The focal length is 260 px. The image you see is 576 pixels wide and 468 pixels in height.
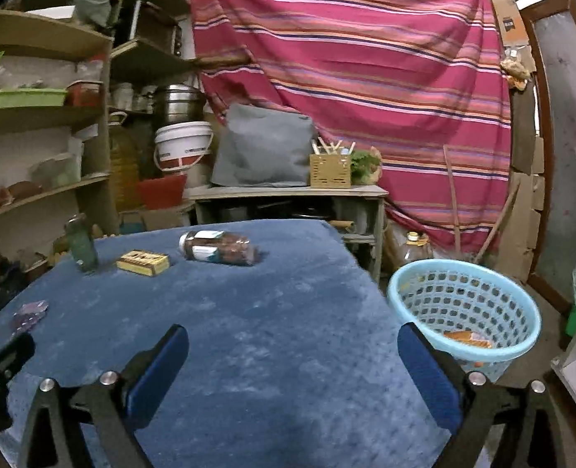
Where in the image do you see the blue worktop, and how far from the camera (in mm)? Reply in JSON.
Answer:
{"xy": [249, 330], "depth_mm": 267}

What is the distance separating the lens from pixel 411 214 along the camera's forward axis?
132.6 centimetres

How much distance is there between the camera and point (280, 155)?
39.13 inches

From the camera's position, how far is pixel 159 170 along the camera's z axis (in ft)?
3.817

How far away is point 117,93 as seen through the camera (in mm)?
978

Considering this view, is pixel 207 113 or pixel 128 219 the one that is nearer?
pixel 128 219

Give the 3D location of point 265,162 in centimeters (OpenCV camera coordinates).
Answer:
(-9.2, -29.5, 102.4)

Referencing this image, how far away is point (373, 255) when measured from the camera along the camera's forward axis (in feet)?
3.255

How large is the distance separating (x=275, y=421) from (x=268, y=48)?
4.871 ft

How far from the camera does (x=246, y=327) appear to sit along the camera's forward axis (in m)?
0.271

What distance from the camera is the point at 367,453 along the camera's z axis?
0.408 ft

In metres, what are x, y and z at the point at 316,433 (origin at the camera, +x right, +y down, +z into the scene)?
(0.020, 0.143, 0.142)

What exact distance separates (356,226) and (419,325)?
2.635ft

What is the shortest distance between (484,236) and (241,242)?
5.180ft

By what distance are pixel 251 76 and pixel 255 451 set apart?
1442 mm

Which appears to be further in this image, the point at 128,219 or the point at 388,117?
the point at 388,117

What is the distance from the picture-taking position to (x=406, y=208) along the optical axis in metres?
1.324

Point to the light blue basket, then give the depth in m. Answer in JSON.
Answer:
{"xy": [463, 304], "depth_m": 0.390}

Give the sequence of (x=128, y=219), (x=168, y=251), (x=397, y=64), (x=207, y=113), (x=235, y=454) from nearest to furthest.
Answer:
(x=235, y=454) → (x=168, y=251) → (x=128, y=219) → (x=397, y=64) → (x=207, y=113)
